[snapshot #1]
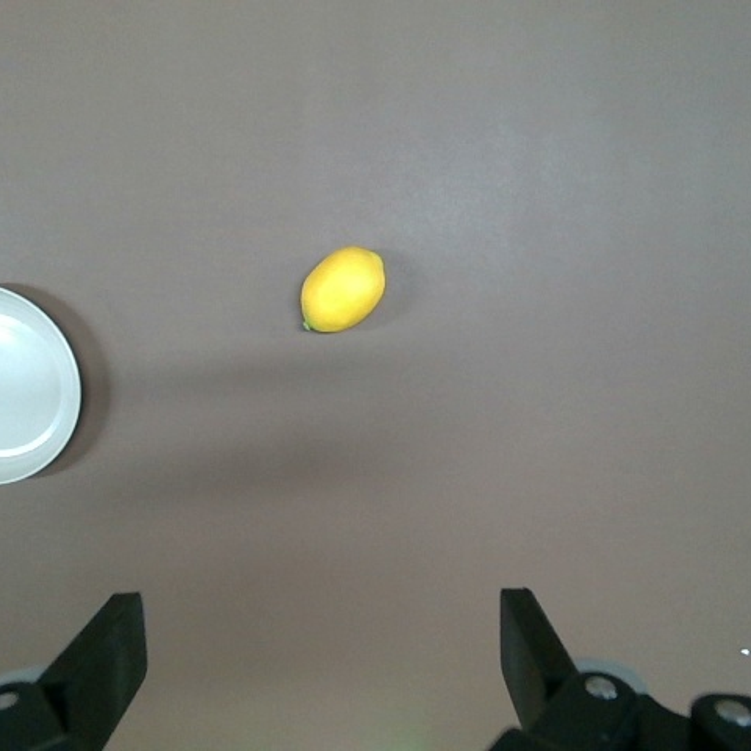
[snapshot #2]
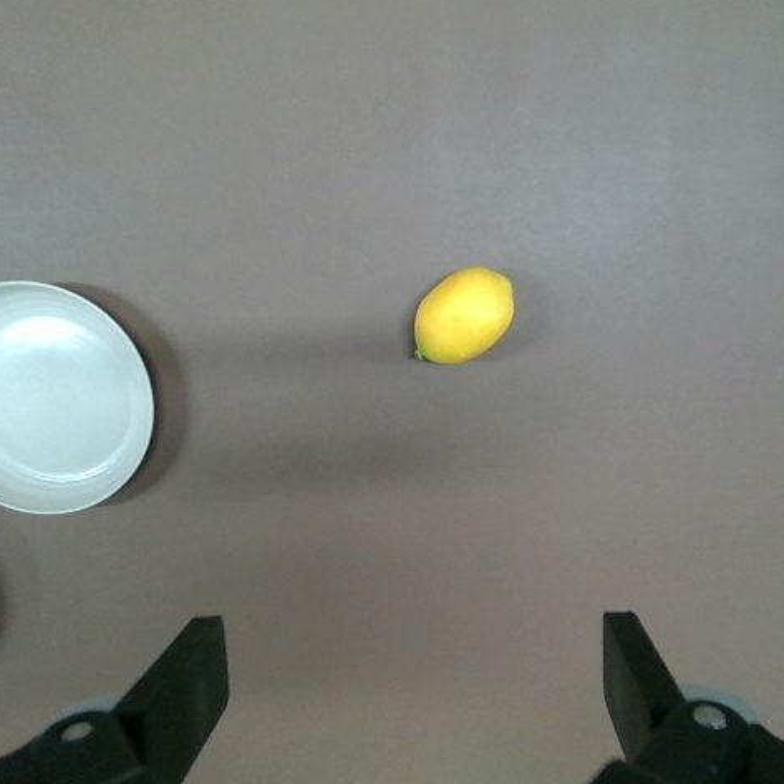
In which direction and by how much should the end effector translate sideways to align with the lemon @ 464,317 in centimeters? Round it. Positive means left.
-2
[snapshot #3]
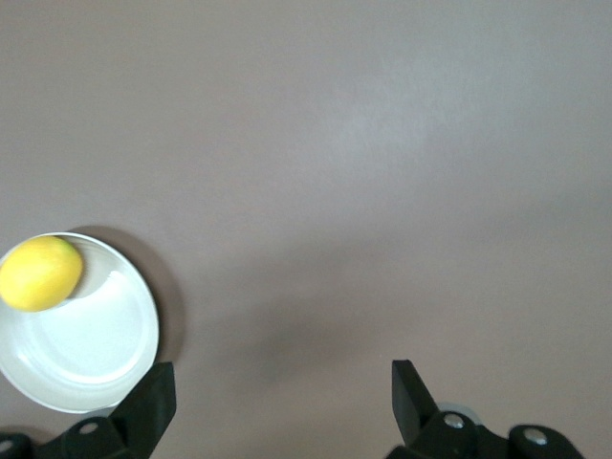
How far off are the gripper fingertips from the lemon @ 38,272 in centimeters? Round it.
32
